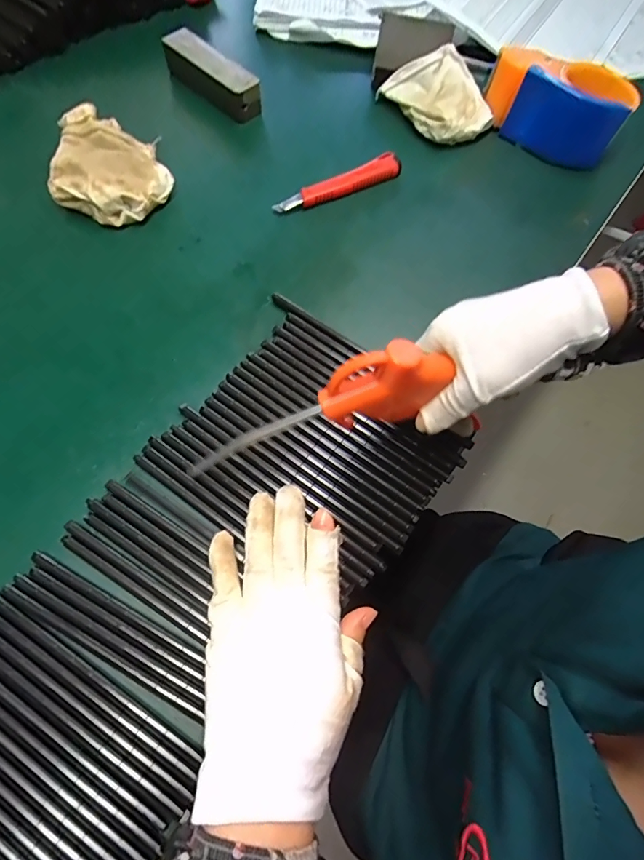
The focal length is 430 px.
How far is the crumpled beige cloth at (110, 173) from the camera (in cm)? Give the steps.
Opposite edges: (57, 122), (171, 192)
True size parallel to the image plane ~ 12.0 cm
Size in pixels = sqrt((171 - 57)**2 + (192 - 122)**2) = 134 px
Distance = focal length * true size / size in pixels = 430 * 12.0 / 134 = 38.5 cm
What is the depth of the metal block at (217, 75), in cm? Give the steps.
Opposite edges: (161, 39), (261, 110)
True size parallel to the image plane ~ 12.5 cm
Size in pixels = sqrt((261 - 161)**2 + (110 - 39)**2) = 123 px
Distance = focal length * true size / size in pixels = 430 * 12.5 / 123 = 43.7 cm
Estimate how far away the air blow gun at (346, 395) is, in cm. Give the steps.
Opposite edges: (190, 474), (452, 359)
True size parallel to the image plane ~ 17.0 cm
Size in pixels = sqrt((452 - 190)**2 + (474 - 359)**2) = 286 px
Distance = focal length * true size / size in pixels = 430 * 17.0 / 286 = 25.6 cm
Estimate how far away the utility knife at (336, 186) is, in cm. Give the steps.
Opposite edges: (277, 213), (399, 161)
True size parallel to the image plane ~ 12.6 cm
Size in pixels = sqrt((399 - 277)**2 + (213 - 161)**2) = 133 px
Distance = focal length * true size / size in pixels = 430 * 12.6 / 133 = 40.7 cm
